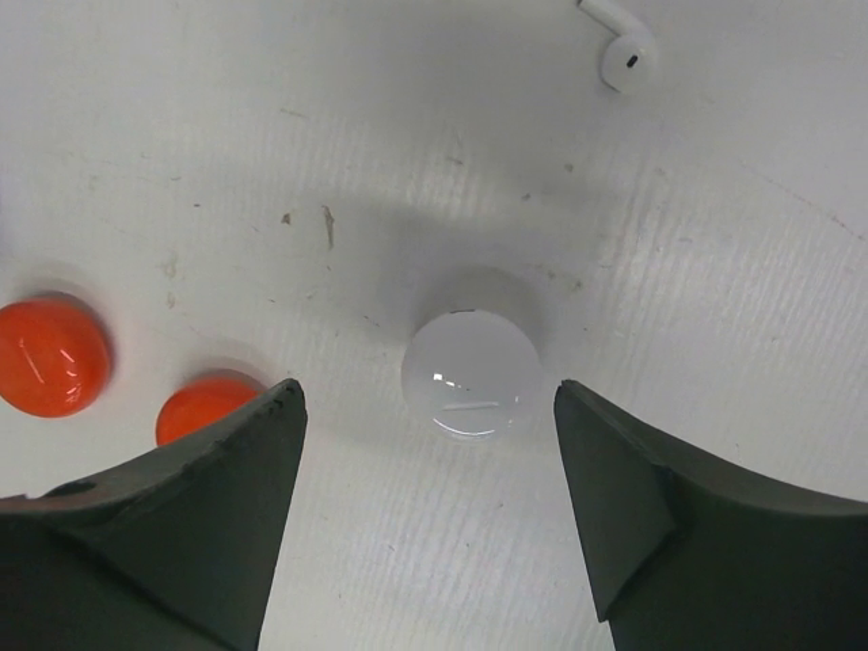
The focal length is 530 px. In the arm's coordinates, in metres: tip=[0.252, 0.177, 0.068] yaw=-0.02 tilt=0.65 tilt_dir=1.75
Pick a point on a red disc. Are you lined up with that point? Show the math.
Red disc: at (56, 358)
Going straight down, the gripper lands at: (446, 357)
Gap right in the picture ≈ -0.150 m
Gap up in the picture ≈ -0.006 m
Picture right, in the arm's axes = (cos(yaw), sin(yaw)) = (cos(-0.02), sin(-0.02)) = (1.000, -0.020)
Picture up, in the arm's axes = (-sin(yaw), cos(yaw)) = (0.020, 1.000)
Move = gap right × picture right + gap up × picture up = -0.150 × (1.000, -0.020) + (-0.006) × (0.020, 1.000) = (-0.150, -0.003) m
New position = tip + move = (0.252, 0.177) + (-0.150, -0.003) = (0.102, 0.174) m
Distance to move = √((-0.150)² + (-0.003)²) = 0.150 m
Lined up (within 0.02 m)? 0.150 ≥ 0.02, so no
